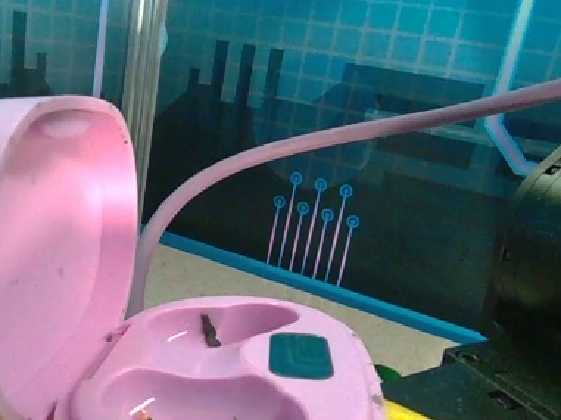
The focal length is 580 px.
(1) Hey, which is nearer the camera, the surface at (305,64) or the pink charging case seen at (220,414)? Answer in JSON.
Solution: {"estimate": "pink charging case seen at (220,414)"}
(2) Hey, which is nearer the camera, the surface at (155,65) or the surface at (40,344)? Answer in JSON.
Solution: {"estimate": "surface at (40,344)"}
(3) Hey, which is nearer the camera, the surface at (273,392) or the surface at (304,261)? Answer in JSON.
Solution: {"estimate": "surface at (273,392)"}
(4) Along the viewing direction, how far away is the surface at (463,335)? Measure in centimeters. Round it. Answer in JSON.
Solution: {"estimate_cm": 75}
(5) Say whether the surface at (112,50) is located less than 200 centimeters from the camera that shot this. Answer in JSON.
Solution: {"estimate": true}
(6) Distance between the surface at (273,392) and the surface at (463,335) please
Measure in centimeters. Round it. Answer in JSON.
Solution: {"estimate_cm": 73}
